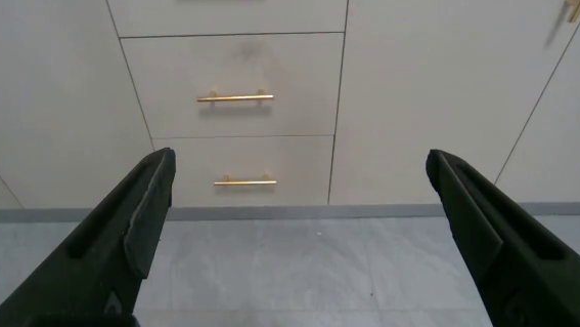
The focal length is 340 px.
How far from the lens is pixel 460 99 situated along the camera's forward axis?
2.443 ft

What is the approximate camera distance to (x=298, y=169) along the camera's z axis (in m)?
0.856

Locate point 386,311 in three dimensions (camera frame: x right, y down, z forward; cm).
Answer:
(23.5, 36.1, 82.2)

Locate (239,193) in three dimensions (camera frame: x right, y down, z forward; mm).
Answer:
(-136, 81, 908)

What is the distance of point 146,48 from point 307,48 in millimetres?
308

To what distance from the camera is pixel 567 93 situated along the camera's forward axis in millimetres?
753

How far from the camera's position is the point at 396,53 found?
66.3 centimetres

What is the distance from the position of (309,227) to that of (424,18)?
606 mm

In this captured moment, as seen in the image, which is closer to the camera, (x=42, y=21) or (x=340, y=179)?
(x=42, y=21)

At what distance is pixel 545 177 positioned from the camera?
93.6cm

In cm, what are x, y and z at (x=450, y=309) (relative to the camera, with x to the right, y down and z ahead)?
(39.2, 35.5, 82.4)

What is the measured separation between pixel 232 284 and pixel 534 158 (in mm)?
851

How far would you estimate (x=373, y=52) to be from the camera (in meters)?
0.660

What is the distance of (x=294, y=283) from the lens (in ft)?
2.837

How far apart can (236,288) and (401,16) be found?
72.1 centimetres

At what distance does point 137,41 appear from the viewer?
2.047 ft

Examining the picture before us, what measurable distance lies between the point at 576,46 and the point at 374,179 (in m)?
0.489

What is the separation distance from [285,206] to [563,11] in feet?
2.378

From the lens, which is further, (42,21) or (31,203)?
(31,203)

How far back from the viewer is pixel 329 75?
68.6cm

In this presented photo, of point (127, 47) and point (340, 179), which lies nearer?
point (127, 47)
